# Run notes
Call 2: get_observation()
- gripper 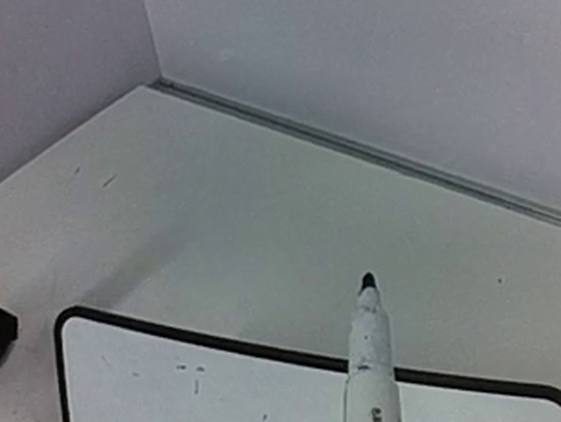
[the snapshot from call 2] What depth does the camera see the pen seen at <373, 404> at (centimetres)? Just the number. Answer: 10.4
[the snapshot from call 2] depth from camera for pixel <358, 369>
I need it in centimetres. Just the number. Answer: 11.3
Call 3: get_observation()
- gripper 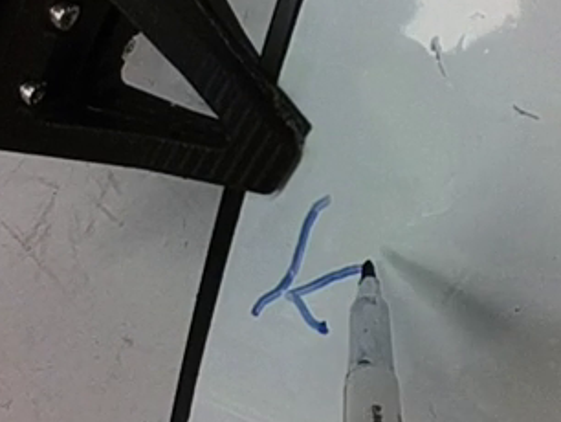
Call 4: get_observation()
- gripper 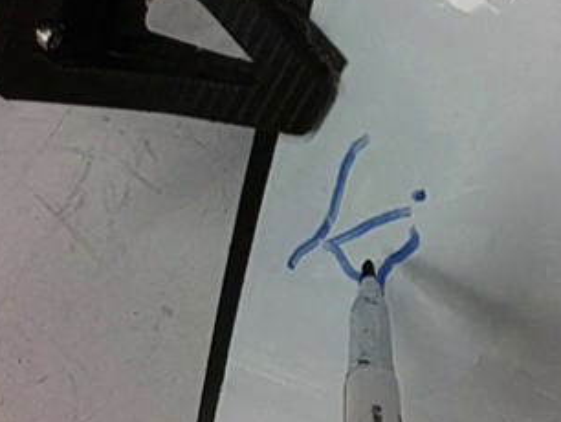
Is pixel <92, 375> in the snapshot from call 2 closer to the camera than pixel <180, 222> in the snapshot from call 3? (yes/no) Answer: no
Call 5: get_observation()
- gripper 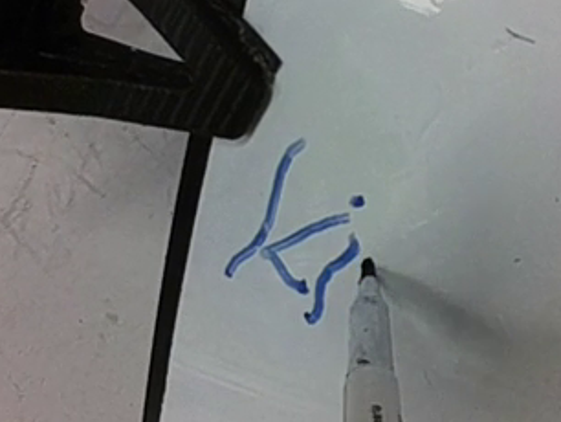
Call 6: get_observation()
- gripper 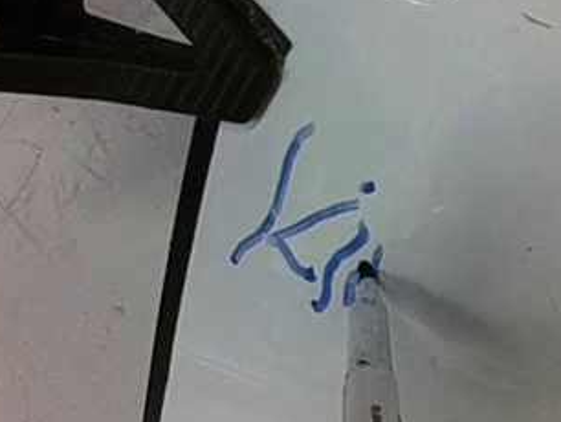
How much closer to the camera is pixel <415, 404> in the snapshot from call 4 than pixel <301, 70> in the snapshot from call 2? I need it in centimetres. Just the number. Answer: 64.4
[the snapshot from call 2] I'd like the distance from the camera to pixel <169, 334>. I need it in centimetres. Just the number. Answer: 34.1
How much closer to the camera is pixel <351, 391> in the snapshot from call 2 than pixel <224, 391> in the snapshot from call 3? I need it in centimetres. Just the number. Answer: 7.1
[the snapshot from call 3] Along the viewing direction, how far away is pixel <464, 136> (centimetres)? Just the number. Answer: 12.6
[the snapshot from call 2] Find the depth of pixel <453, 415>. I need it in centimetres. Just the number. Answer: 28.8
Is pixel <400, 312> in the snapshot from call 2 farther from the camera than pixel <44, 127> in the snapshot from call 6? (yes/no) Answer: yes
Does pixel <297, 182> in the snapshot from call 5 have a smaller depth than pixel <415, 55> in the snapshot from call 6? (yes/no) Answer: no
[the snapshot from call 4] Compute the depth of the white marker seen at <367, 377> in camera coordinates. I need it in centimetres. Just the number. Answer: 10.2
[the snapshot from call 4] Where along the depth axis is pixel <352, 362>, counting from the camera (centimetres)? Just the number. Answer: 10.7
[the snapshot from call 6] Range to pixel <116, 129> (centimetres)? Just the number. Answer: 30.5
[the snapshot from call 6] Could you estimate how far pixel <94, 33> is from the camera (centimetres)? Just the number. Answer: 14.1
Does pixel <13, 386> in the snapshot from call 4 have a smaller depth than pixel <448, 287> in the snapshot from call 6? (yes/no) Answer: no
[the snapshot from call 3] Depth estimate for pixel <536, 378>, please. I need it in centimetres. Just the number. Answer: 14.1
